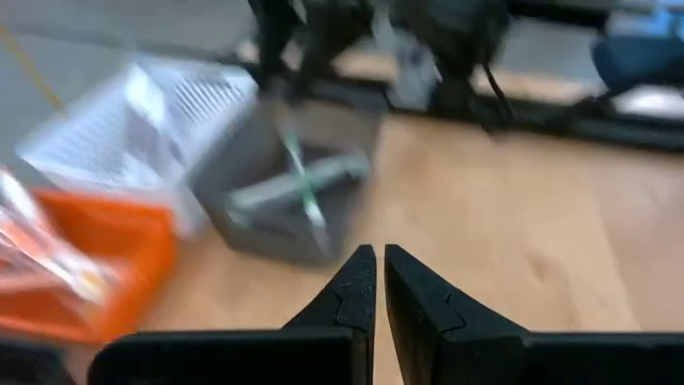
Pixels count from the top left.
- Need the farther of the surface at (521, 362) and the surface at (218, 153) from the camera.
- the surface at (218, 153)
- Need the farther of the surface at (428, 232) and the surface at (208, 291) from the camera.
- the surface at (428, 232)
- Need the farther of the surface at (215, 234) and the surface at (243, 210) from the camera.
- the surface at (215, 234)
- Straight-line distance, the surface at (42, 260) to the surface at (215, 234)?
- 131 millimeters
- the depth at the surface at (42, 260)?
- 261 millimeters
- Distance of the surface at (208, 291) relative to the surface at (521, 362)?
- 304 millimeters
